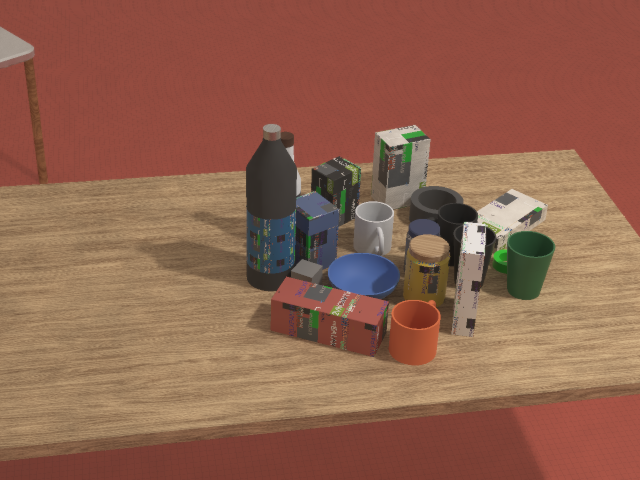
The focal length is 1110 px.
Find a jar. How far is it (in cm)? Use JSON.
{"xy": [427, 269], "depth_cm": 193.0}
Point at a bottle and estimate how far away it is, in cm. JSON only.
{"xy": [270, 212], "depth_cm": 192.1}
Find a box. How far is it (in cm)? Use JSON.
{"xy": [511, 216], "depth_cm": 218.3}
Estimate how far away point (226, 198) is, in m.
2.27
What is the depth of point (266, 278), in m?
2.00
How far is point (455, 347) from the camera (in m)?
1.90
